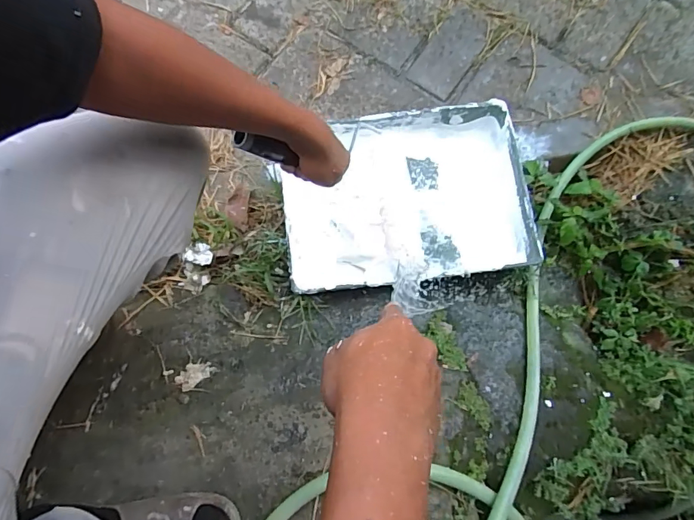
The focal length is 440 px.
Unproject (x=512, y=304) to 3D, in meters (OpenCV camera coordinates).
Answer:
(0.260, 0.070, 0.699)

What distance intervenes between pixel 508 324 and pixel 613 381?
18.5cm

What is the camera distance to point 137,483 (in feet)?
1.796

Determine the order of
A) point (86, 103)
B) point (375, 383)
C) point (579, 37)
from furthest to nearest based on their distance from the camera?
point (579, 37)
point (86, 103)
point (375, 383)

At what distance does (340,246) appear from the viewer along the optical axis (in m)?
0.698

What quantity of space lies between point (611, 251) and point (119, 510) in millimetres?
822

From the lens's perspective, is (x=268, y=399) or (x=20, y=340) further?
(x=268, y=399)

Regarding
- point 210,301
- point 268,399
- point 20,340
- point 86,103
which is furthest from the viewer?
point 210,301

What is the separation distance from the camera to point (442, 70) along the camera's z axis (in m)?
0.827

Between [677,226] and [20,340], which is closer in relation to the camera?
[20,340]

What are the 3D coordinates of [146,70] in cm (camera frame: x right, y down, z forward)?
(-15.2, -14.4, 33.7)

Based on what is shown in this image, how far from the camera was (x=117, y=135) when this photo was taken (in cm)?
41.6

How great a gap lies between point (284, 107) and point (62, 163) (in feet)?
0.657

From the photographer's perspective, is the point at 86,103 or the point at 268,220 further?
the point at 268,220

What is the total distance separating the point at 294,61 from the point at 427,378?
72.8 centimetres

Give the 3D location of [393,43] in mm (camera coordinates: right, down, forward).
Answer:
(87, -409, 840)

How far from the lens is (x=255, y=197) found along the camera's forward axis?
29.70 inches

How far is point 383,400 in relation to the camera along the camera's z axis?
24.1 cm

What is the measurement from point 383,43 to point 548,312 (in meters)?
0.571

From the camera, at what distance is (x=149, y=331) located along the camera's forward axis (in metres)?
0.668

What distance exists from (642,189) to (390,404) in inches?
30.01

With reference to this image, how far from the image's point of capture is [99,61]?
0.319 meters

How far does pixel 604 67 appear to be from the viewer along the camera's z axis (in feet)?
2.721
